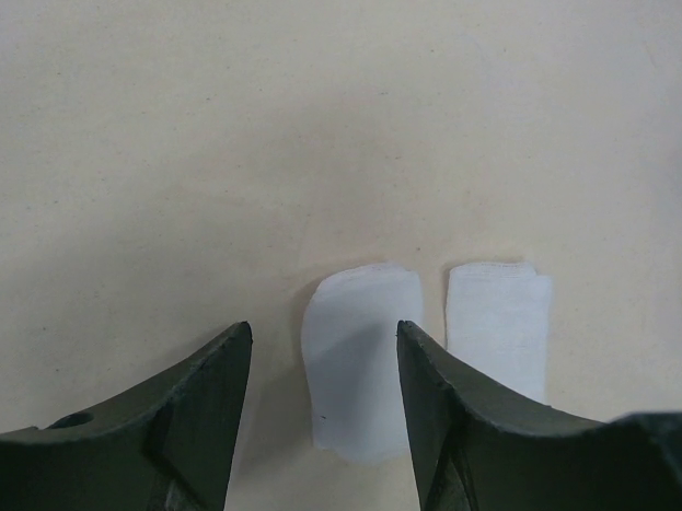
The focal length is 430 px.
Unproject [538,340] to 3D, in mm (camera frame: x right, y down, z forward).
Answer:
(86, 37, 184)

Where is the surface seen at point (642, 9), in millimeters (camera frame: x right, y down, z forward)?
(147, -120, 204)

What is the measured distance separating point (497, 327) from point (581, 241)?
0.061 meters

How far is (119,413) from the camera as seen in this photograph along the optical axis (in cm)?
7.6

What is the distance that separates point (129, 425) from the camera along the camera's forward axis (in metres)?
0.067

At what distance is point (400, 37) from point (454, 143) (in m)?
0.047

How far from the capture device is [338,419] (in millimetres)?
161

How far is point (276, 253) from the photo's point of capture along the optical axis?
15.5 cm

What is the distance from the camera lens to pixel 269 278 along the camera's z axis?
15.4 centimetres

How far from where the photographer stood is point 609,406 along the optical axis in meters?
0.200

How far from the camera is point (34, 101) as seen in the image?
134 mm

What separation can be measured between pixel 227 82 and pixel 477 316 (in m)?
0.132

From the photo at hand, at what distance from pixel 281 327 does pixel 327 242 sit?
0.117ft

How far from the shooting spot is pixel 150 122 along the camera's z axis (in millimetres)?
143

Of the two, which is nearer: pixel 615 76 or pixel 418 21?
pixel 418 21

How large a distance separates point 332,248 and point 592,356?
13.6 cm

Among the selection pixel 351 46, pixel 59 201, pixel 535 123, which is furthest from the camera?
pixel 535 123

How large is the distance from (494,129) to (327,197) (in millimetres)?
80

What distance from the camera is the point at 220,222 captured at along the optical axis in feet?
0.491

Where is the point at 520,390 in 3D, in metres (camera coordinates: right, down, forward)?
(0.078, 0.059, 0.183)

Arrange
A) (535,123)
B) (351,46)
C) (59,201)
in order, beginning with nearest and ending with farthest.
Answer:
1. (59,201)
2. (351,46)
3. (535,123)

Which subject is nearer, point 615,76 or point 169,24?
point 169,24
